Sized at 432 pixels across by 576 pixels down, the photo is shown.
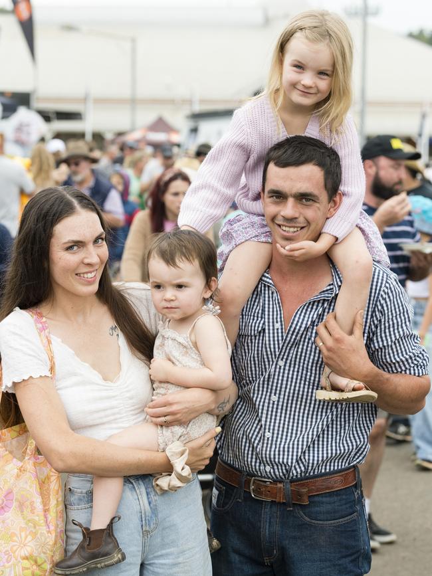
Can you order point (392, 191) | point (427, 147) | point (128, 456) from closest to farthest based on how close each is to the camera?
point (128, 456)
point (392, 191)
point (427, 147)

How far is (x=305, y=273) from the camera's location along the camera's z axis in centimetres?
293

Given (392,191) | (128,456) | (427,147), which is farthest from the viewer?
(427,147)

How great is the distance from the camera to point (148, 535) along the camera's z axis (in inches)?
105

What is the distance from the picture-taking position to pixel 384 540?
5.31 m

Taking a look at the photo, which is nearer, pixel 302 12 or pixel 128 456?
pixel 128 456

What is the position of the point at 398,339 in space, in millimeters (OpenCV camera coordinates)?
(659, 185, 2881)

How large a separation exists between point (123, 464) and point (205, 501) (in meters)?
2.58

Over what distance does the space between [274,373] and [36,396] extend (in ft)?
2.83

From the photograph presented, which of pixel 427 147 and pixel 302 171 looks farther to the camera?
pixel 427 147

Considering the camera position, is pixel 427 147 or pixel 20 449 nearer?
pixel 20 449

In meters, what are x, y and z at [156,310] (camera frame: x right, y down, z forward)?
(-0.22, 0.08, 2.94)

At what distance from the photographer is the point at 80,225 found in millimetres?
2701

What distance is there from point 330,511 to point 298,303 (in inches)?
29.5

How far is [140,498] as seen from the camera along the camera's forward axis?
2676 mm

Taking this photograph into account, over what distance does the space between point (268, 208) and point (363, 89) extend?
54.0 ft

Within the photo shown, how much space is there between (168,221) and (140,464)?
12.9ft

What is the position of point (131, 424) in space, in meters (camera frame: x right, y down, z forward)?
(-0.29, 0.47, 2.73)

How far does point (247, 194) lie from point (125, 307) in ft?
2.15

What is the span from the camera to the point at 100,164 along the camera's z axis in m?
16.9

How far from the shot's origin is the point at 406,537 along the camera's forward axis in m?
5.43

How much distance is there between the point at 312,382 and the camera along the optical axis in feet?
9.46

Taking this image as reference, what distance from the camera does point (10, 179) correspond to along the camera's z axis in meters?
8.21
